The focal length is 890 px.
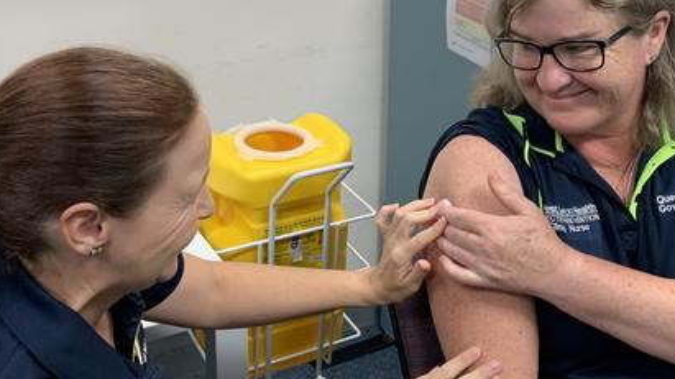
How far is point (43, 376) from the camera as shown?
3.28ft

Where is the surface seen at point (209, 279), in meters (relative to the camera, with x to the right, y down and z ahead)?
(-0.21, 0.15, 1.45)

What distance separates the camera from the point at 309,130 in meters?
2.15

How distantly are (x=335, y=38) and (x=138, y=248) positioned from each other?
1.42 meters

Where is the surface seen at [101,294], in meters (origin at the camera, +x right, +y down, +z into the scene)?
(-0.30, 0.13, 1.13)

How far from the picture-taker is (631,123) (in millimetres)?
1410

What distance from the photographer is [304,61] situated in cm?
237

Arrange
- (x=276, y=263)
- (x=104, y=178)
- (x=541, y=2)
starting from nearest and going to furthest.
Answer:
(x=104, y=178) < (x=541, y=2) < (x=276, y=263)

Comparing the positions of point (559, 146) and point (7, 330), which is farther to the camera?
point (559, 146)

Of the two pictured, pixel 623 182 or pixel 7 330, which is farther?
pixel 623 182

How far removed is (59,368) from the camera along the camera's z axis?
1.01m

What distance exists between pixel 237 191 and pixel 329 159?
22 centimetres

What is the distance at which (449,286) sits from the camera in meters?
1.28

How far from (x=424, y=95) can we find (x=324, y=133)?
14.5 inches

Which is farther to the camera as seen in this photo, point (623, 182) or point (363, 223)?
point (363, 223)

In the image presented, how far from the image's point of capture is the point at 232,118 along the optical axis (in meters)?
2.35

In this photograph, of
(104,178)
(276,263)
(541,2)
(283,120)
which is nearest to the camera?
(104,178)

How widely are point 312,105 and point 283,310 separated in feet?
3.47

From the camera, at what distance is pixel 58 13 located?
204 centimetres

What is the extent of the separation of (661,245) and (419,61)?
112 centimetres

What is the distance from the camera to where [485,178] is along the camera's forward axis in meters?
1.28

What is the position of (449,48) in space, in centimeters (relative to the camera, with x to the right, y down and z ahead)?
(28, -35, 221)

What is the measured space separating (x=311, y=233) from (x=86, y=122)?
1135 mm
